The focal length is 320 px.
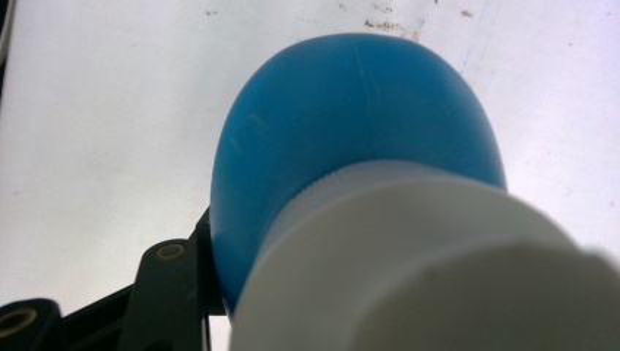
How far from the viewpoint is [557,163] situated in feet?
0.780

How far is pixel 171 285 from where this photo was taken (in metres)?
0.073

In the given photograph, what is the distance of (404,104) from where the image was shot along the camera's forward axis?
0.301ft

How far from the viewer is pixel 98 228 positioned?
23.5cm

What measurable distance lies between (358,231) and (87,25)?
0.243m

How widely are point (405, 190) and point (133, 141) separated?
0.214 meters

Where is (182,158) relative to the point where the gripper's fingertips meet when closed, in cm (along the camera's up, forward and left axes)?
(1.8, 11.6, 10.0)

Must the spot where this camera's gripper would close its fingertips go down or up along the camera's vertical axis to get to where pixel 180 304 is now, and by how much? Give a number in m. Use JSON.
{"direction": "down", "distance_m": 0.021}

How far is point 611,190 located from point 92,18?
39.6 centimetres

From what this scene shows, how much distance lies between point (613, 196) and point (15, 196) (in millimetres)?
448

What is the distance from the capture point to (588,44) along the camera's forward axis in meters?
0.224

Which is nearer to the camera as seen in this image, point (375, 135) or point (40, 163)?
point (375, 135)

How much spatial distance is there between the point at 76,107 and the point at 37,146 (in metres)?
0.041

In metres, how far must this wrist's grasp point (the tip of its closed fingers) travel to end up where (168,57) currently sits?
0.171

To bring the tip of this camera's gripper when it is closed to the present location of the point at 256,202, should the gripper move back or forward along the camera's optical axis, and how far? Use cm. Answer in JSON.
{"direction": "back", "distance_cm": 2.6}

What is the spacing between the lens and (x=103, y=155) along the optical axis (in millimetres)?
226

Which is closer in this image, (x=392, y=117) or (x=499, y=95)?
(x=392, y=117)

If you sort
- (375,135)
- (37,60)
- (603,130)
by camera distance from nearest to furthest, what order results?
1. (375,135)
2. (37,60)
3. (603,130)

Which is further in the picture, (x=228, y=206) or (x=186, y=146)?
(x=186, y=146)

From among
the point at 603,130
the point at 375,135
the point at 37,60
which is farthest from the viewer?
the point at 603,130

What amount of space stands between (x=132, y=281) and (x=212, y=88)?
16.0 cm

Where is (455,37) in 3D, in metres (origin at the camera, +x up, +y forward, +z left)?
(0.096, 0.220, -0.102)

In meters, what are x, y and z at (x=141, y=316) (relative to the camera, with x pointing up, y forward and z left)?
(-0.029, 0.064, 0.034)

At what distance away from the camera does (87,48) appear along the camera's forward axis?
21.3 centimetres

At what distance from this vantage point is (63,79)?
21.6 cm

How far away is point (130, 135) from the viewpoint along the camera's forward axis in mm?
224

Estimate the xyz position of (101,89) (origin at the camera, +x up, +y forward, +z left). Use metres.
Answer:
(0.059, 0.218, 0.144)
